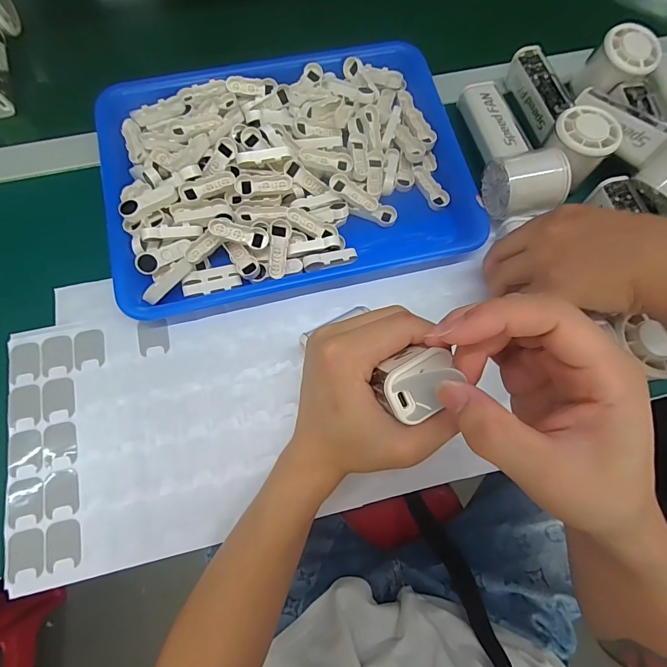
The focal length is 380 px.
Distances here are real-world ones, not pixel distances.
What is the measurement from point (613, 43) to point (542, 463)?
43.9 centimetres

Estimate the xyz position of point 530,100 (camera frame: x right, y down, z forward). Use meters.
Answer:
(0.202, -0.239, 0.393)

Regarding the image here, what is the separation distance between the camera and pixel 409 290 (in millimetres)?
355

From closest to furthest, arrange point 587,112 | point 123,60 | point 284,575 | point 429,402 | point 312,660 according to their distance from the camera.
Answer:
point 429,402 < point 284,575 < point 587,112 < point 312,660 < point 123,60

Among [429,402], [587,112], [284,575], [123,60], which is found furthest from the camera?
[123,60]

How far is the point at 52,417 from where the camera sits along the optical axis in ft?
1.024

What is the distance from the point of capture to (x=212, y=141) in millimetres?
358

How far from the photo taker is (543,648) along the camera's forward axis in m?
0.412

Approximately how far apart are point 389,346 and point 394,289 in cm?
16.5

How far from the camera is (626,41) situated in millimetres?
372

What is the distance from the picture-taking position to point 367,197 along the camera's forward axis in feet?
1.188

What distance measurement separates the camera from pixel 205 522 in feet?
0.967

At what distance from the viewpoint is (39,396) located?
315mm

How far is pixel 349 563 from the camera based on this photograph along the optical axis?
47.2cm

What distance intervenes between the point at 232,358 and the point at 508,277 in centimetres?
23.9

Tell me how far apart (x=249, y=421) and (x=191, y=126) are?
27.8 centimetres

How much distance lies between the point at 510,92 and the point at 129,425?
50.4 cm

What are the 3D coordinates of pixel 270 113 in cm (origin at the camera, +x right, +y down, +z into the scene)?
(-6.1, -21.4, 37.3)

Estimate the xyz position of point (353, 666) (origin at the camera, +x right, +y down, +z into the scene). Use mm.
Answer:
(19, 316, 363)

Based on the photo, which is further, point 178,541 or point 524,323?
point 178,541

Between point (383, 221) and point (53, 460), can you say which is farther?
point (383, 221)

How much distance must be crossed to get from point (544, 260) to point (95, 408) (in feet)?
1.210

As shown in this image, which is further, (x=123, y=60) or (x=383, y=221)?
(x=123, y=60)
